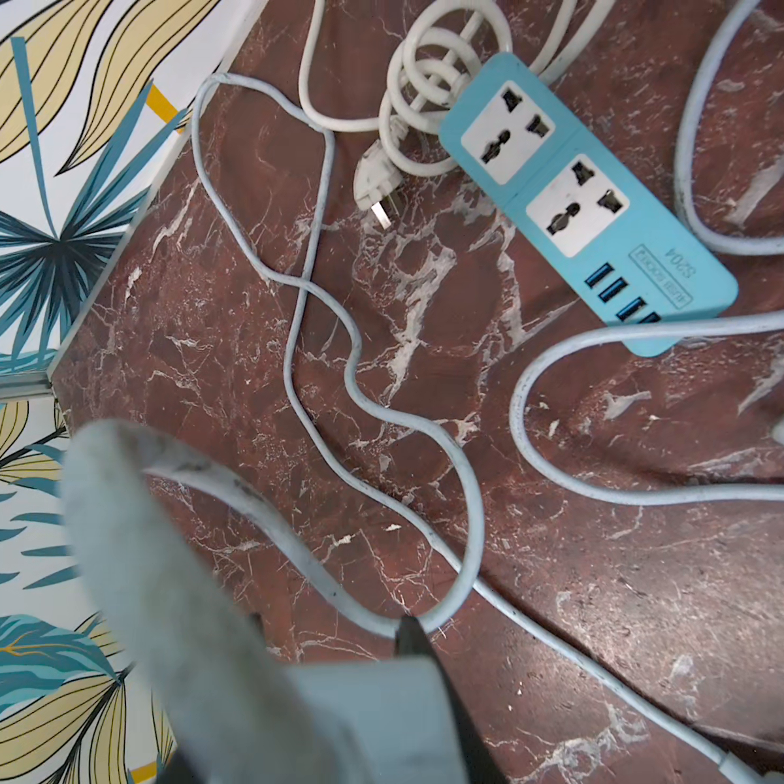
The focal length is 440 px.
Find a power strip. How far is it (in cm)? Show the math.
Position in the image: (636, 265)
Edge pixels: (464, 91), (689, 319)
Span in pixels = sqrt((689 - 464)^2 + (319 - 91)^2) = 320 px
Actual span ≈ 15.4 cm
Distance from the camera = focal length * actual span / span in pixels = 440 * 15.4 / 320 = 21.2 cm
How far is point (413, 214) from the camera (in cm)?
31.7
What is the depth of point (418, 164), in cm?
28.5
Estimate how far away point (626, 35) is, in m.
0.236
